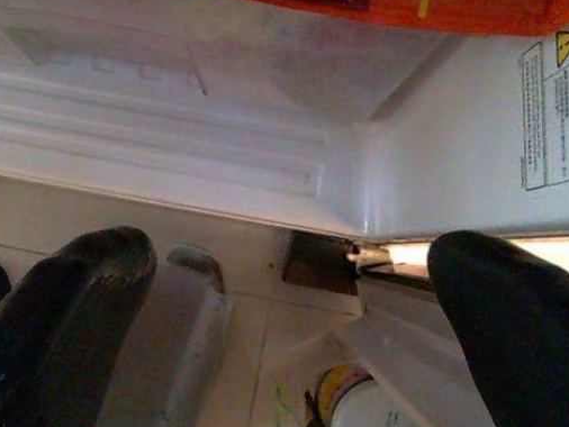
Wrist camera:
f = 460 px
Input: How far are point column 548, row 193 and point column 285, row 66 from each other in m? Answer in a sentence.
Output: The distance separating point column 548, row 193 and point column 285, row 66 is roughly 0.219 meters.
Input: How far away from the viewer does point column 548, row 193 sit in m? Answer in a sentence.
Output: From where the picture was taken, point column 548, row 193 is about 0.201 meters away.
Input: How far back from the lens is point column 285, row 66 in m? Answer in a sentence.
Output: The picture puts point column 285, row 66 at a depth of 0.355 meters.
Input: What's the distance to point column 271, row 383 from the camera position in m? Answer in a sentence.
Output: The distance between the lens and point column 271, row 383 is 0.614 meters.
Input: Give me the range from the camera to point column 307, row 262. Measure in m. Answer in a sentence.
Output: Point column 307, row 262 appears at a camera distance of 0.572 meters.
Input: How much more depth does point column 1, row 164 have than point column 255, row 52 in m? Answer in a sentence.
Output: Behind point column 255, row 52, at a greater camera distance, sits point column 1, row 164, by 0.134 meters.
Input: camera to point column 38, row 275 distance pls
Measure in m. Answer in a sentence.
Output: Relative to the camera, point column 38, row 275 sits at a depth of 0.069 meters.
